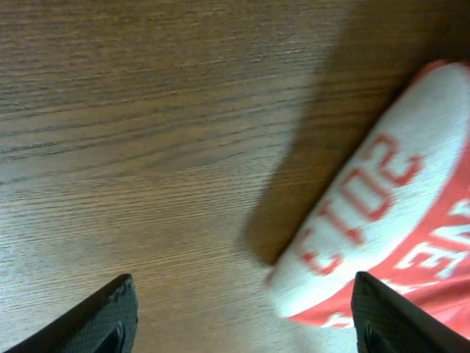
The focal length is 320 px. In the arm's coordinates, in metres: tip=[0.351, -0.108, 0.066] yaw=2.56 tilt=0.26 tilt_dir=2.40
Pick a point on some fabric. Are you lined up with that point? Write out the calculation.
Fabric: pixel (432, 217)
Where the gripper would land: (206, 173)
Offset right in the image ≈ 0.107 m
Offset up in the image ≈ -0.017 m
Image right, in the arm's axes = (cos(yaw), sin(yaw)) = (cos(2.56), sin(2.56)) = (-0.836, 0.549)
Image up, in the arm's axes = (-sin(yaw), cos(yaw)) = (-0.549, -0.836)
Move = offset right · image right + offset up · image up = 0.107 · (-0.836, 0.549) + (-0.017) · (-0.549, -0.836) = (-0.080, 0.073) m
New position = tip + move = (0.351, -0.108) + (-0.080, 0.073) = (0.271, -0.035) m
Length of the move = √((-0.080)² + 0.073²) = 0.108 m
Lined up (within 0.02 m)? 0.108 ≥ 0.02, so no
